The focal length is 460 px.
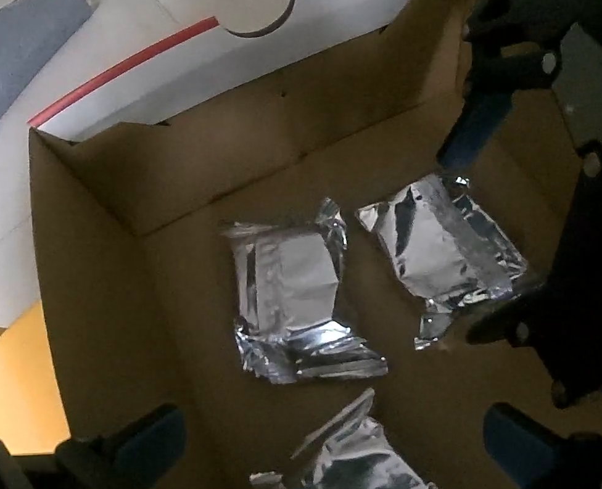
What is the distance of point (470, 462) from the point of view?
17.8cm

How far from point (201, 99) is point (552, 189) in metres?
0.189

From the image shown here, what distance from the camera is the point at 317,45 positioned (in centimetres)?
20.8

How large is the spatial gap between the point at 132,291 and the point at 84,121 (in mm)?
86

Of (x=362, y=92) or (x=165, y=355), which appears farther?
(x=362, y=92)

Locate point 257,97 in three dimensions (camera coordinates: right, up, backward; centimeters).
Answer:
(-2.2, 7.3, -22.0)

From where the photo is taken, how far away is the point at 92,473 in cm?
8.2

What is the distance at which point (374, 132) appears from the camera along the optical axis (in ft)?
0.898

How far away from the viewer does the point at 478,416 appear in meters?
0.188

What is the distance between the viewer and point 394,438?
190 mm

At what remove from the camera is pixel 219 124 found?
0.733ft

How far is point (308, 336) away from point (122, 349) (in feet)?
0.266

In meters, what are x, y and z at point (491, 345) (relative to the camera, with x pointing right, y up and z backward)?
(0.091, -0.047, -0.202)

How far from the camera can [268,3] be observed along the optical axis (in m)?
0.808

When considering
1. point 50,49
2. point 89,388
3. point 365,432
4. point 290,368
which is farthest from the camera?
point 50,49

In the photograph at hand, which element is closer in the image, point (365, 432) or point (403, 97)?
point (365, 432)

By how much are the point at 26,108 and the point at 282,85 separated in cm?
84.5

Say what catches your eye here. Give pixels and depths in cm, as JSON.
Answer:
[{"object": "open cardboard box", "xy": [108, 246], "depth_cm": 21.3}]
